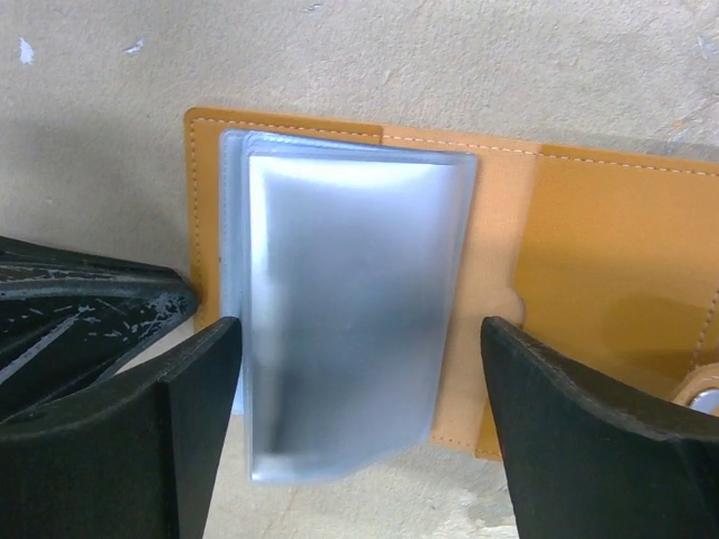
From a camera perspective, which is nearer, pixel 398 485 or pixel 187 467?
pixel 187 467

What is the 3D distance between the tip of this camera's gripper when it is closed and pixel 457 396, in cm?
4.3

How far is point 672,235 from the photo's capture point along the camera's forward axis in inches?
5.30

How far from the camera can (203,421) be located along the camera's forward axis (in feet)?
0.38

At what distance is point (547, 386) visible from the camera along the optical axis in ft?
0.32

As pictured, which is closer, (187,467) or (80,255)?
(187,467)

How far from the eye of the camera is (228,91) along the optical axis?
0.14 metres

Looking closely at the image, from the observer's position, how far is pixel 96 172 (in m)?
0.16

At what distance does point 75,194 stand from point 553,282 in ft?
0.51

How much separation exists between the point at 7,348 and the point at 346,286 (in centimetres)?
8.7

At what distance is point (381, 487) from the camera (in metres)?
0.18

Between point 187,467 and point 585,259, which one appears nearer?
point 187,467

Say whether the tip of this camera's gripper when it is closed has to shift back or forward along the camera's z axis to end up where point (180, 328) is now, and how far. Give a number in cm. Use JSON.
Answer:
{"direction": "forward", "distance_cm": 2.1}

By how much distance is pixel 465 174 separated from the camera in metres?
0.14

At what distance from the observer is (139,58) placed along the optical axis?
14.5 centimetres

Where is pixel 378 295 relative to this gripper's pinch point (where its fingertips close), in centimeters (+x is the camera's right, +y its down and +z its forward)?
(0.5, -1.0, -1.1)

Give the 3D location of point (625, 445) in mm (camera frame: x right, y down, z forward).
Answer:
(38, 25, 68)

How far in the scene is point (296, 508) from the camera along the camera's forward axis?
7.46 inches

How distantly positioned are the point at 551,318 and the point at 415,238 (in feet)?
0.17

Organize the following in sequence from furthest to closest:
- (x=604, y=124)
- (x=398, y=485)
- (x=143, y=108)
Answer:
(x=398, y=485)
(x=143, y=108)
(x=604, y=124)

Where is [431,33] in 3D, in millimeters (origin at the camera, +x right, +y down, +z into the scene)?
(19, -63, 130)

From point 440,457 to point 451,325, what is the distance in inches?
2.04

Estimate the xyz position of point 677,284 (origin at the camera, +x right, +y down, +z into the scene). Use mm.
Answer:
(92, 4, 138)

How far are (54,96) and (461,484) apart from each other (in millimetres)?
187

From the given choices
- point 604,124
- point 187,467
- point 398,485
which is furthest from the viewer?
point 398,485

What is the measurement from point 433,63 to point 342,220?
1.95 inches

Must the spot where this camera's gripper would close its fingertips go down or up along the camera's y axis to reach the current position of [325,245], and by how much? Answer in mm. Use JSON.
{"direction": "up", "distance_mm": 24}
